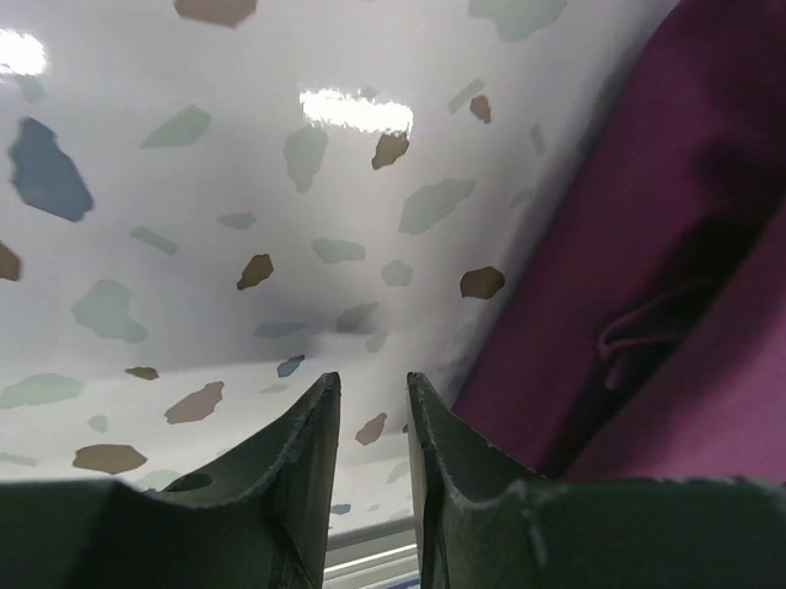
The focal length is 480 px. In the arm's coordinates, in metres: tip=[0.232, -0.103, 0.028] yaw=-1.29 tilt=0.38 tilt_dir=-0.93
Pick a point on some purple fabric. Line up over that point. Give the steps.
Purple fabric: at (678, 190)
Spot straight below the gripper: (358, 340)
Error right in the image: about 0.060 m
Error up in the image: about 0.068 m
Image right, in the arm's axes = (cos(yaw), sin(yaw)) = (cos(-1.29), sin(-1.29)) = (0.277, -0.961)
Image up, in the arm's axes = (-sin(yaw), cos(yaw)) = (0.961, 0.277)
Move = error right * image right + error up * image up = 0.060 * (0.277, -0.961) + 0.068 * (0.961, 0.277) = (0.082, -0.039) m
Goal = tip + move = (0.232, -0.103) + (0.082, -0.039) = (0.314, -0.142) m
Length of the move = sqrt(0.082^2 + (-0.039)^2) = 0.091 m
Already lined up (within 0.02 m)? 0.091 >= 0.02, so no
